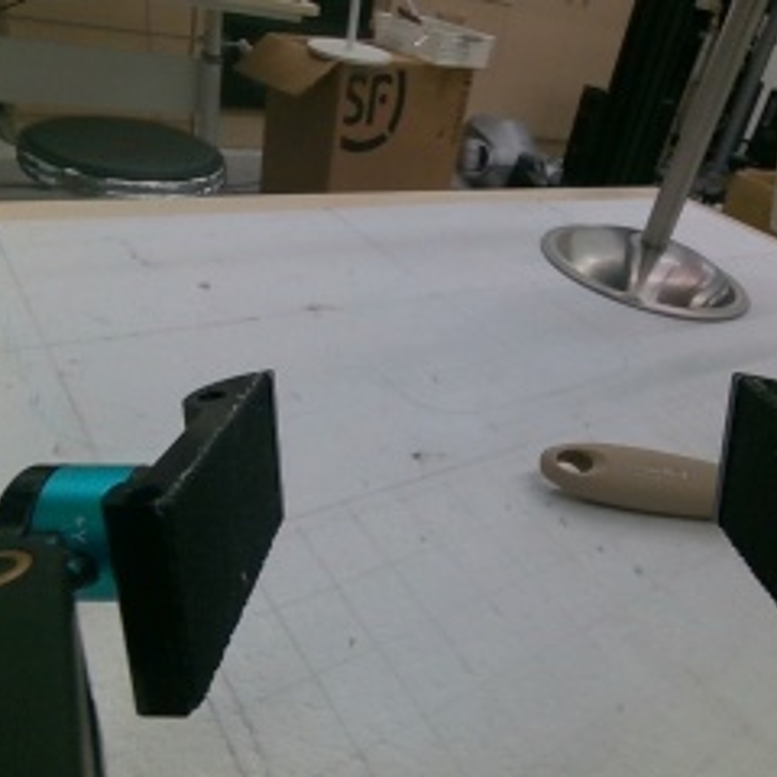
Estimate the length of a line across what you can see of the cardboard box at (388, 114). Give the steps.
True span ~ 55.5 cm
Edge pixels: (267, 114), (464, 114)
Apparent span = 464 - 267 = 197 px
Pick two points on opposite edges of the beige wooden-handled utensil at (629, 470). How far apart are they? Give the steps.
True span ~ 2.2 cm
Edge pixels: (624, 505), (633, 448)
Apparent span = sqrt((633 - 624)**2 + (505 - 448)**2) = 58 px
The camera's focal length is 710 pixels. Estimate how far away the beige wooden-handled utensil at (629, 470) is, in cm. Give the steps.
Distance = focal length * true span / apparent span = 710 * 2.2 / 58 = 26.9 cm
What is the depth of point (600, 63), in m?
3.267
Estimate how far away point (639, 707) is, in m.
0.196
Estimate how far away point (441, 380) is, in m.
0.322
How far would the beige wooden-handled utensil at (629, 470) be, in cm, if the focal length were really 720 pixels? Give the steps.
Distance = focal length * true span / apparent span = 720 * 2.2 / 58 = 27.3 cm
